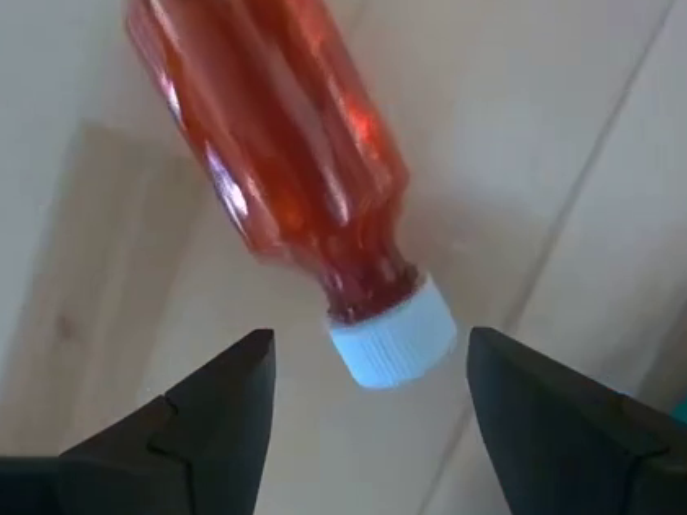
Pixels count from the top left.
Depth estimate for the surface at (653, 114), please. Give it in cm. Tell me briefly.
14.7 centimetres, roughly.
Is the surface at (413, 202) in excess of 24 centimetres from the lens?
No
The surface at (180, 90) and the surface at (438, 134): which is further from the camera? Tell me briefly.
I'd go with the surface at (438, 134).
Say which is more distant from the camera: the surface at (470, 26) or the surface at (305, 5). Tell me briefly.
The surface at (470, 26) lies farther out.
